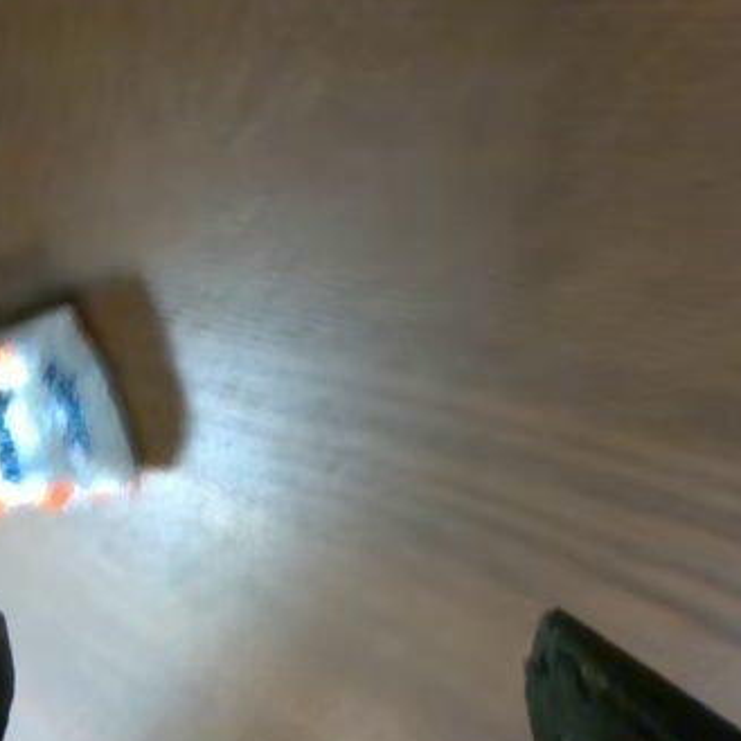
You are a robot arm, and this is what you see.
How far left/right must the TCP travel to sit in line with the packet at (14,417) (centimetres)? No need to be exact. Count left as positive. 7
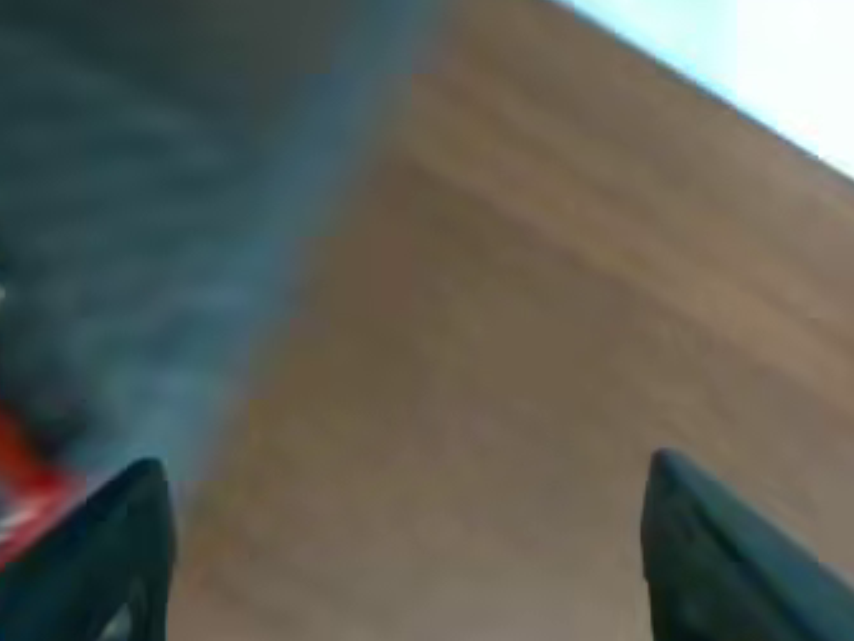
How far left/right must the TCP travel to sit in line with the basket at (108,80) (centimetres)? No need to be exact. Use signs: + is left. 17
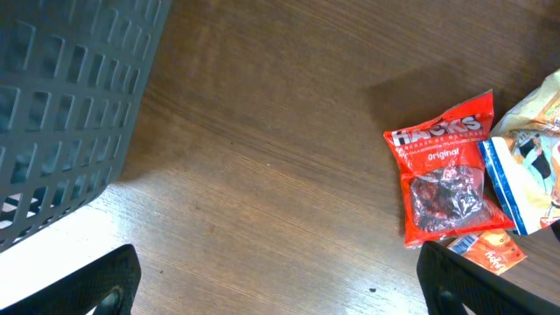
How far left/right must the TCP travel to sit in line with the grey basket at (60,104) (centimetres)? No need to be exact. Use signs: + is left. 16
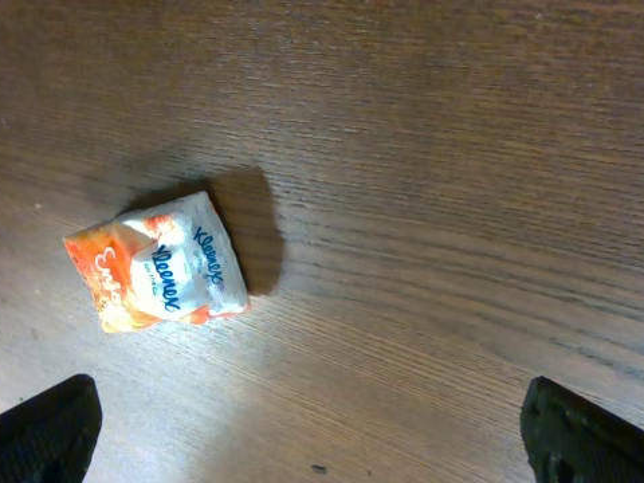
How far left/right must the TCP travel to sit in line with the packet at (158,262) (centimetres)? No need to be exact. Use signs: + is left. 6
